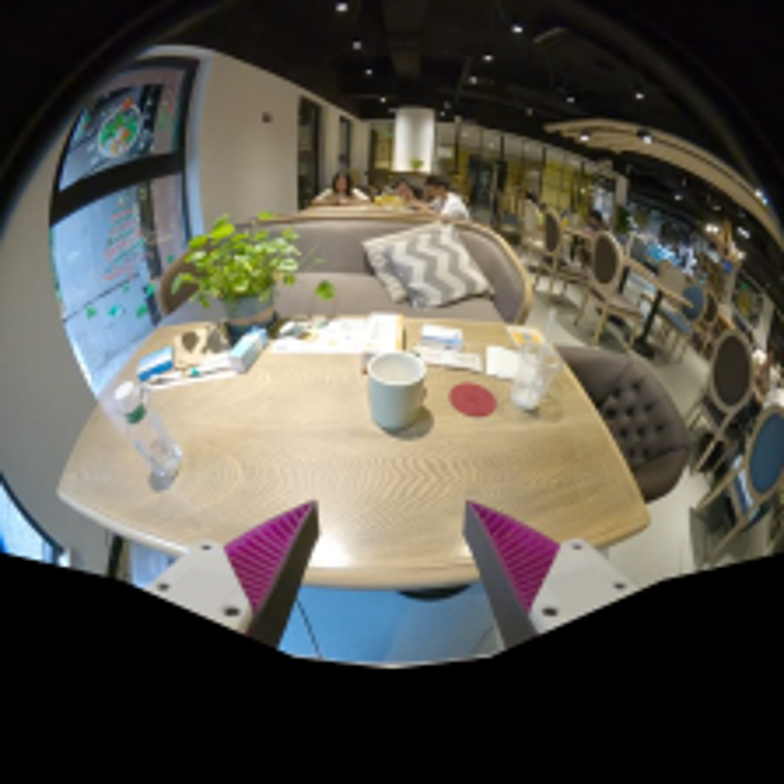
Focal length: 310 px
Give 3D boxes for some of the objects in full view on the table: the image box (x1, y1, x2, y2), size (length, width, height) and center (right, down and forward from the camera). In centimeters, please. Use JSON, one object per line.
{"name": "white mug", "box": [368, 354, 427, 430], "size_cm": [8.7, 8.7, 9.5], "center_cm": [0.6, 0.0, 48.5]}

